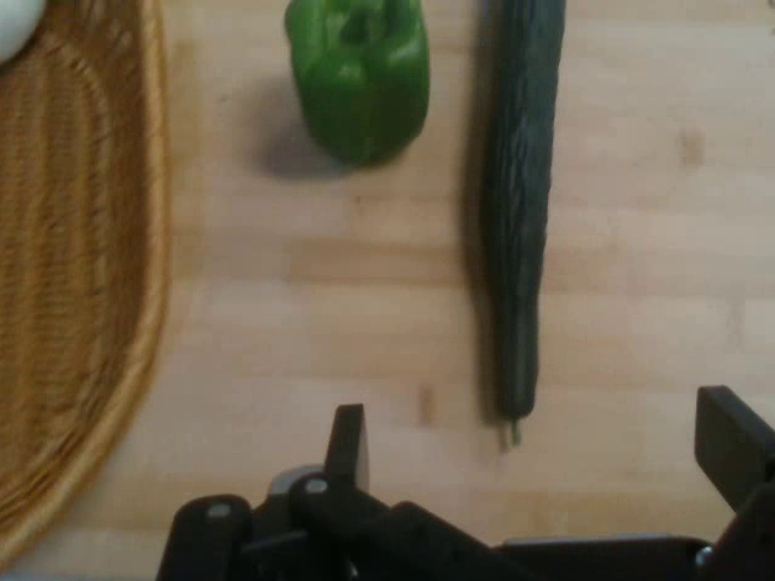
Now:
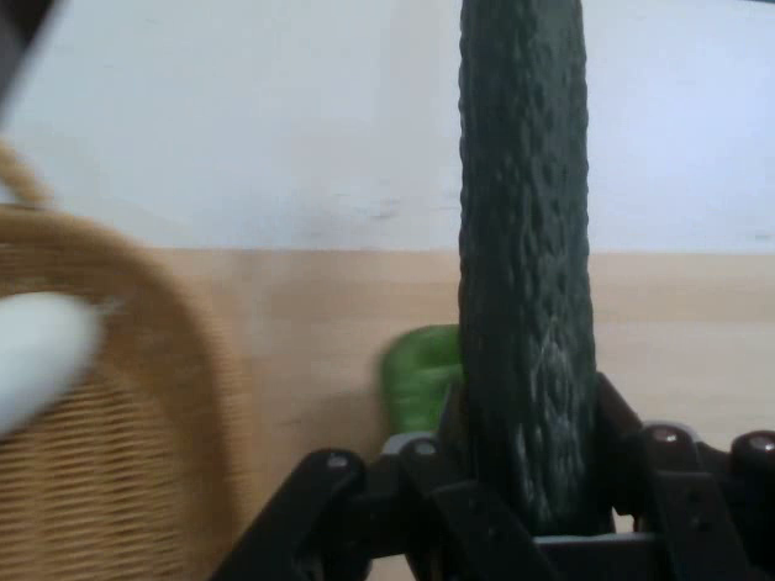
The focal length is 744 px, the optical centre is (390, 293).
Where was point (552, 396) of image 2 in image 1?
moved
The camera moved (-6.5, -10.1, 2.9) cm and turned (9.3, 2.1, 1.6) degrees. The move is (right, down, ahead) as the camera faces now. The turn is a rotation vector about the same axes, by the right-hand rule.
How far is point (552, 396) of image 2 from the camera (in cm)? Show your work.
Match in image 1: it moved, so can't triangulate
Depth ≈ 14.3 cm
